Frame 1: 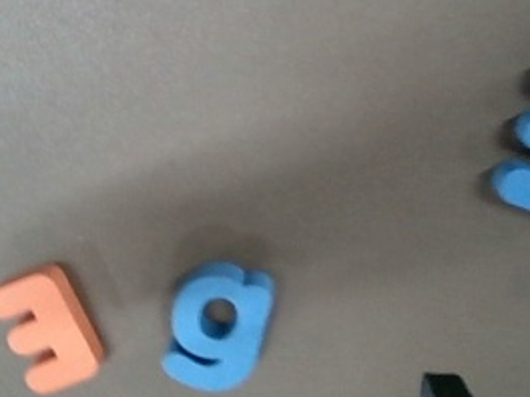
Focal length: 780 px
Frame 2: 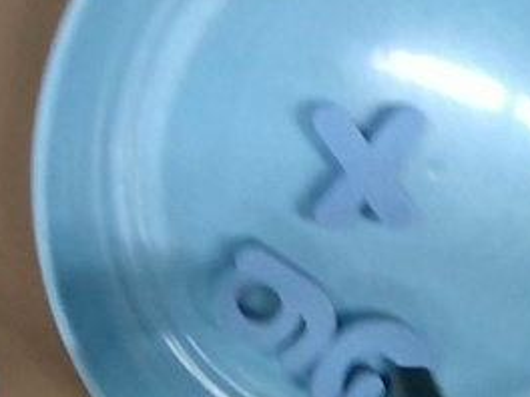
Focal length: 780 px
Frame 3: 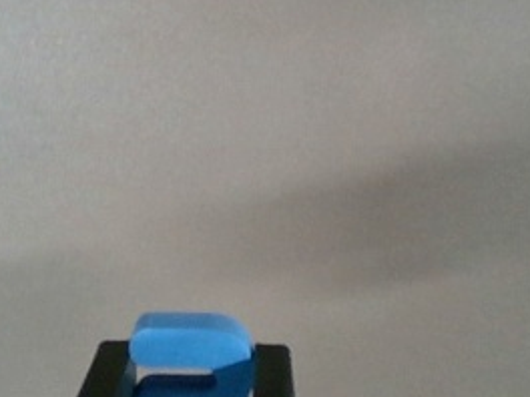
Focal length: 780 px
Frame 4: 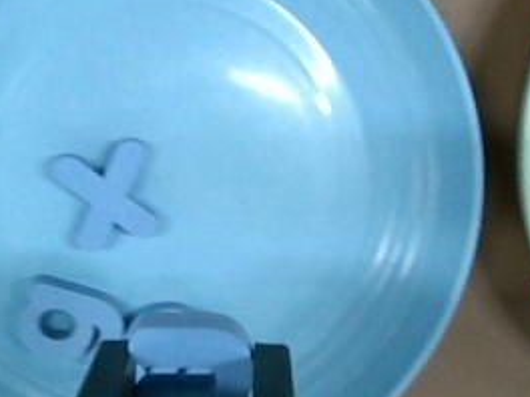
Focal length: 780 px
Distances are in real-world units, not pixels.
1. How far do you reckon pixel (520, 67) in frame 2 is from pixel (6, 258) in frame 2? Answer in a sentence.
The Euclidean distance from pixel (520, 67) in frame 2 to pixel (6, 258) in frame 2 measures 0.139 metres.
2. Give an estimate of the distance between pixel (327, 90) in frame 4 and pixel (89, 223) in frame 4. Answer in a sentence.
distance from pixel (327, 90) in frame 4 to pixel (89, 223) in frame 4 is roughly 0.088 metres
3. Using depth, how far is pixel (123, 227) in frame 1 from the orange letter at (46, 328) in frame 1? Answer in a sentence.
The vector from pixel (123, 227) in frame 1 to the orange letter at (46, 328) in frame 1 has a length of 0.033 metres.
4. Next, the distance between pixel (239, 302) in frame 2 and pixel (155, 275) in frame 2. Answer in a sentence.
The 3D distance between pixel (239, 302) in frame 2 and pixel (155, 275) in frame 2 comes to 0.023 metres.
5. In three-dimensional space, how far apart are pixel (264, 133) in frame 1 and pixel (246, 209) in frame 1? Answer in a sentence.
The real-world distance between pixel (264, 133) in frame 1 and pixel (246, 209) in frame 1 is approximately 0.021 metres.
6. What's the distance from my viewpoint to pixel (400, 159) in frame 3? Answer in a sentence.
From the lens, pixel (400, 159) in frame 3 is about 0.253 metres away.
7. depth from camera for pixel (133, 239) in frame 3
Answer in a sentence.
The camera sees pixel (133, 239) in frame 3 at a depth of 0.258 metres.
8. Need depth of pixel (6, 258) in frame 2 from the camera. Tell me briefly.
The depth of pixel (6, 258) in frame 2 is 0.196 metres.
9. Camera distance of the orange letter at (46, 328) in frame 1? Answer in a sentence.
The photo places the orange letter at (46, 328) in frame 1 at a depth of 0.206 metres.
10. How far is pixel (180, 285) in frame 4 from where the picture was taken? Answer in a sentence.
The camera's distance to pixel (180, 285) in frame 4 comes out to 0.257 metres.
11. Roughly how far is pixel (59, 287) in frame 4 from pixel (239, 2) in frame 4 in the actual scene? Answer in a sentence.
Between pixel (59, 287) in frame 4 and pixel (239, 2) in frame 4, the distance is 0.106 metres.
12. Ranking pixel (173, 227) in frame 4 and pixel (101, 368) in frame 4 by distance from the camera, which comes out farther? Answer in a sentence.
Given pixel (173, 227) in frame 4 and pixel (101, 368) in frame 4, the farther one from the lens is pixel (173, 227) in frame 4.
